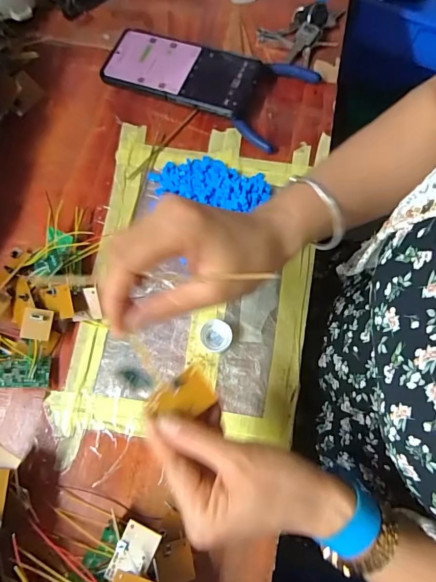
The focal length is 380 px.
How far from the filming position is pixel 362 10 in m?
0.731

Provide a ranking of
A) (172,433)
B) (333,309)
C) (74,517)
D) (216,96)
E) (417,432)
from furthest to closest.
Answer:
(216,96), (333,309), (74,517), (172,433), (417,432)

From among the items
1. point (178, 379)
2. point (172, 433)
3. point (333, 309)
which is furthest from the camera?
point (333, 309)

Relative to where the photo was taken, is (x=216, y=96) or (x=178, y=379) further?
(x=216, y=96)

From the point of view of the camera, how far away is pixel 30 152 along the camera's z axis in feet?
1.524

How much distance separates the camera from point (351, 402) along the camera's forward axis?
0.313 meters

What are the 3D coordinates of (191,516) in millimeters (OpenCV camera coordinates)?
(-16, 133, 204)

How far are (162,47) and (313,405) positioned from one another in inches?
17.62

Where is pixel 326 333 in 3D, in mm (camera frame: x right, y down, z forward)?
(115, 47, 394)

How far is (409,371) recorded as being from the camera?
0.213 metres

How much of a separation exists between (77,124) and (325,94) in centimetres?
29.0

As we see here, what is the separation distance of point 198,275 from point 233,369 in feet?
0.483

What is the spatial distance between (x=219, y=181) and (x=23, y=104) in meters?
0.257

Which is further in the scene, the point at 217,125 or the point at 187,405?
the point at 217,125

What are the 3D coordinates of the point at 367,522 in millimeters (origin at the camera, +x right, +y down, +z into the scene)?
(90, 140, 207)

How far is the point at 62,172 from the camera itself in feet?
1.481

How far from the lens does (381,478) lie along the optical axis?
0.297 m

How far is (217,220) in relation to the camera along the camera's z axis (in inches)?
9.06

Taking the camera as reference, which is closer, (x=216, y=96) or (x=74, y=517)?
(x=74, y=517)

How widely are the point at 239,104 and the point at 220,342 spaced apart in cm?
26.9

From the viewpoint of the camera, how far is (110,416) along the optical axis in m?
0.342

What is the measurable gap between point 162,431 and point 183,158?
12.59 inches

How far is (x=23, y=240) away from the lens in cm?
41.9
